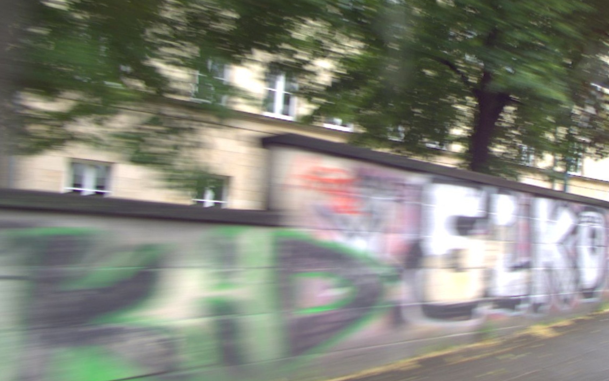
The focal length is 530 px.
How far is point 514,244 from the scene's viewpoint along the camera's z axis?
5.61 meters

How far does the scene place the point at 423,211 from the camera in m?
4.82

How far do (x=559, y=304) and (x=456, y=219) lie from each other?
238 cm

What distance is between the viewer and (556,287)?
622 cm

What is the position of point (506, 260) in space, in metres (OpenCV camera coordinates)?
(2.20, 0.74, 5.55)

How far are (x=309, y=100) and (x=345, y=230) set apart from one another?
16.1 ft

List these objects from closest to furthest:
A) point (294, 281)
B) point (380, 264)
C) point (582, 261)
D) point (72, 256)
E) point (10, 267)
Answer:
point (10, 267) → point (72, 256) → point (294, 281) → point (380, 264) → point (582, 261)

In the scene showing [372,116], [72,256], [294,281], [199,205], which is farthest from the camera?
[372,116]

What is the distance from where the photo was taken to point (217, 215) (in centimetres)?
350

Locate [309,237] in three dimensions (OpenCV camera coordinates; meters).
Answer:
(0.04, 0.34, 4.02)

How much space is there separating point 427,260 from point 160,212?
8.20ft

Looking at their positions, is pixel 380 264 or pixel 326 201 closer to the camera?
pixel 326 201

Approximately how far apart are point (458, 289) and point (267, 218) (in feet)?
7.65

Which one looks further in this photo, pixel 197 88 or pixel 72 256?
pixel 197 88

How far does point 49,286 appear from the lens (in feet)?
9.79

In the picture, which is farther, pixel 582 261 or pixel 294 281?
pixel 582 261

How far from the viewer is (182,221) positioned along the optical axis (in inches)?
133

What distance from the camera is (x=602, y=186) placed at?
26.0 m

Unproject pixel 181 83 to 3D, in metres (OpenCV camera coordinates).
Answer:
(-0.99, -0.84, 4.58)

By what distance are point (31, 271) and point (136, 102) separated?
2.09 meters

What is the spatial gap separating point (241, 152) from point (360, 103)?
9.23m

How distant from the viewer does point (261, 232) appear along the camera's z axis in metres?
3.75

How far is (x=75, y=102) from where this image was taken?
9.58 meters
